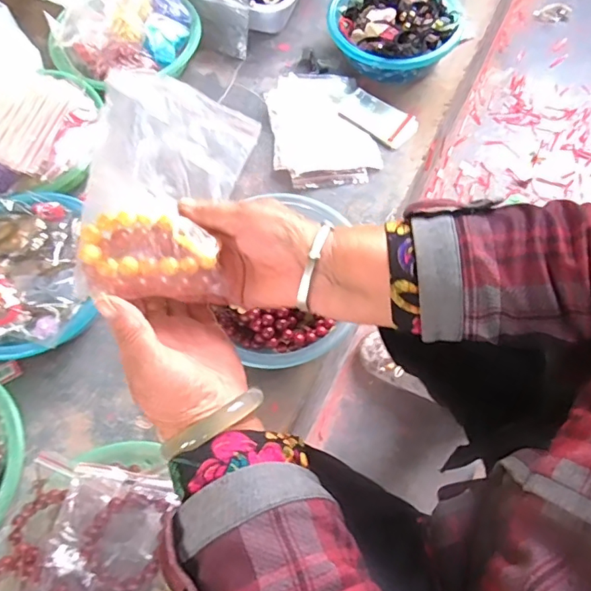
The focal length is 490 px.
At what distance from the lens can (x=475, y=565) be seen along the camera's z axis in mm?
332

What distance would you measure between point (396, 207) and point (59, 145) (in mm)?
494

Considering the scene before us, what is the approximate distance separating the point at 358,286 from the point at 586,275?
14.7 cm

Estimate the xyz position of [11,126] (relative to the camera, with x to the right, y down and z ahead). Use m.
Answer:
(-0.364, -0.220, 0.669)

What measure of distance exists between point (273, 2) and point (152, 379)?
773 mm

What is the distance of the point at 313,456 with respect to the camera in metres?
0.450

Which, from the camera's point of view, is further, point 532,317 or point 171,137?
point 171,137

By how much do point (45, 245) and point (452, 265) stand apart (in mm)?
545

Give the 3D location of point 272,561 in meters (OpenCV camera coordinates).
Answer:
(-0.011, 0.148, 0.281)

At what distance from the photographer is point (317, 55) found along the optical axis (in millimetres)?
876

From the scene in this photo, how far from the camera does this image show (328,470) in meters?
0.445

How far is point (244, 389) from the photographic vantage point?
351 mm

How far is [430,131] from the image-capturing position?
2.626 ft

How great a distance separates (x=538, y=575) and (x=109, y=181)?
1.146ft

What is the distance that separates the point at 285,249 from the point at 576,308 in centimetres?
19.7

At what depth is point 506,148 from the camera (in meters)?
0.986

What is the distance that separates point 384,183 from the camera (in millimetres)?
762

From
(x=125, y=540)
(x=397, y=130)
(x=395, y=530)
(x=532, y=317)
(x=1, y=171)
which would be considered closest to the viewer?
(x=532, y=317)

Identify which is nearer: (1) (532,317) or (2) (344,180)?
(1) (532,317)

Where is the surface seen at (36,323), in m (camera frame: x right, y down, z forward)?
(-0.307, 0.032, 0.625)

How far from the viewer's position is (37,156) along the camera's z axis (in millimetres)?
691

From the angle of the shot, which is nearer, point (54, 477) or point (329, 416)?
point (54, 477)

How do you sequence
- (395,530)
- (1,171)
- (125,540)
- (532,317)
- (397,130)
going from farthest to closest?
(397,130), (1,171), (125,540), (395,530), (532,317)
